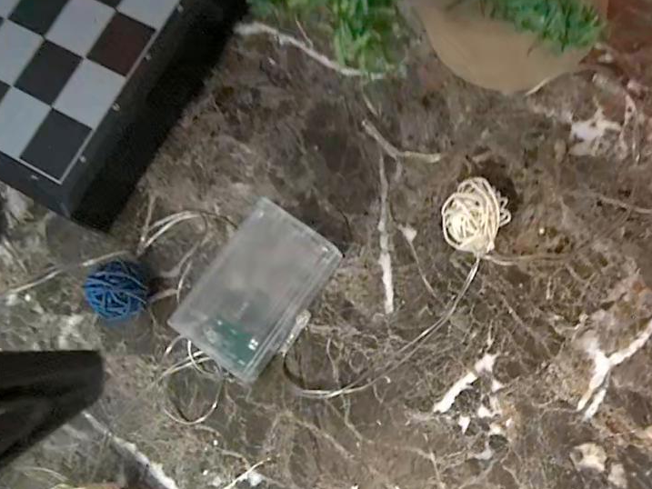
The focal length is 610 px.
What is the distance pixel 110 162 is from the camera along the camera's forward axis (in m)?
0.390

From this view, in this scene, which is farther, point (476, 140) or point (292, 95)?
point (292, 95)

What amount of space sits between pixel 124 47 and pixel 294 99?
95 millimetres

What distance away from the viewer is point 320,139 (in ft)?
1.218

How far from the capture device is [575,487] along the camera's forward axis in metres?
0.263

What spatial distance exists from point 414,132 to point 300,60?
0.284 ft

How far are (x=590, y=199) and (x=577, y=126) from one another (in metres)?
0.041

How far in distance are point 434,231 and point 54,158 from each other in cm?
21.0

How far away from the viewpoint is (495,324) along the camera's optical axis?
0.985ft

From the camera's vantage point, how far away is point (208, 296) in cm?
35.3

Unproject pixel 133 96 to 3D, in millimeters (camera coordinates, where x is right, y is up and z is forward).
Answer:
(-97, 75, 389)

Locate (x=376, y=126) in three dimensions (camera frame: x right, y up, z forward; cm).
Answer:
(3.2, 6.2, 36.0)

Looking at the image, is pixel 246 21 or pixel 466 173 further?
pixel 246 21

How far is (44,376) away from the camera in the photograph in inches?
6.06

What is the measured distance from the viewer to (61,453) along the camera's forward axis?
37.5cm

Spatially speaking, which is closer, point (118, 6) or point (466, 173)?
point (466, 173)

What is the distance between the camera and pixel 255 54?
40.6 centimetres

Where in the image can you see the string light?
[476, 214]
